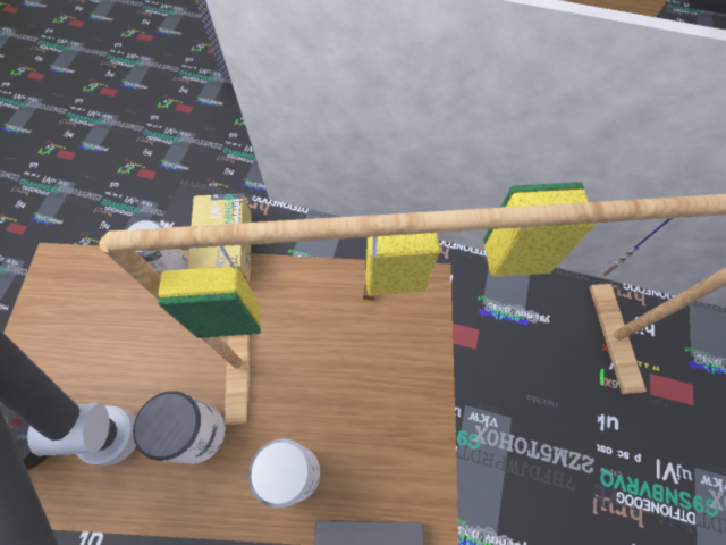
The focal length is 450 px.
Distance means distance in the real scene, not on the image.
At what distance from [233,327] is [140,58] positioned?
210.8cm

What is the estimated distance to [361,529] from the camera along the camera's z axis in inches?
21.13

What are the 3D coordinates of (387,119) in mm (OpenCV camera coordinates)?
(46, -290, 861)

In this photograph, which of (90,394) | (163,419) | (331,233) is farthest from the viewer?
(90,394)

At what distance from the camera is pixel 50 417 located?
0.453 meters

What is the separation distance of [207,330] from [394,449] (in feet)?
1.034

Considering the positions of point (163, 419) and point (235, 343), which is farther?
point (235, 343)

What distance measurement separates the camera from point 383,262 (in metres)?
0.364

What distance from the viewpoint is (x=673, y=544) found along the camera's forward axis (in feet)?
1.816

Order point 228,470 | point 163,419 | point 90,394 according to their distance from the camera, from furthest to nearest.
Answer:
point 90,394, point 228,470, point 163,419

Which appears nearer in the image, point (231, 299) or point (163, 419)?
point (231, 299)

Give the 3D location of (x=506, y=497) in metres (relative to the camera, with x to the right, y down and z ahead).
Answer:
(0.181, 0.285, 0.573)

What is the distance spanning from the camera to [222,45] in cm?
80.5

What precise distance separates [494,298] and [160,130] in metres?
1.686

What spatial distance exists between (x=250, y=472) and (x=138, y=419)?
142mm

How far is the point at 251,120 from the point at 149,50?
147.3 cm

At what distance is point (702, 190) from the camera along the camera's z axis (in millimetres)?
811

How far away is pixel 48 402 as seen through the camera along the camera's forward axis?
44.4 centimetres

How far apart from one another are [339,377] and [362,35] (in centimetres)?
52.5

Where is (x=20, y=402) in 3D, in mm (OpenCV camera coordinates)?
(-318, 121, 421)

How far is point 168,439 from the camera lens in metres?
0.493

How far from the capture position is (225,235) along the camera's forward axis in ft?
0.991

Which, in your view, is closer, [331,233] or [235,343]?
[331,233]
